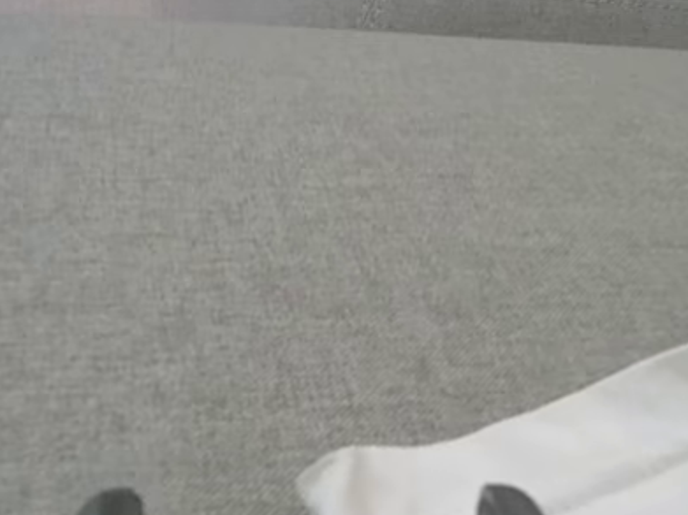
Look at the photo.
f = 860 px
I'm wondering how far the spot at pixel <456, 203> is from the spot at pixel <372, 380>. Use cm. A rough figure will do. Digits only. Answer: 6
Check whether the spot at pixel <204, 324> lies at a greater depth than the spot at pixel <456, 203>. Answer: No.
How far is the spot at pixel <204, 324> away from the spot at pixel <544, 450>? Use cm. A rough figure will do. Digits only. Answer: 6
Would you say the spot at pixel <544, 450> or the spot at pixel <270, 261> is farther from the camera? Answer: spot at pixel <270, 261>
Looking at this photo, would you say the spot at pixel <127, 159> is nearer to the camera than the spot at pixel <117, 301>? Answer: No.
How much distance separates the camera from the spot at pixel <372, 380>? Use cm. A rough figure will do. Digits only. Answer: 14
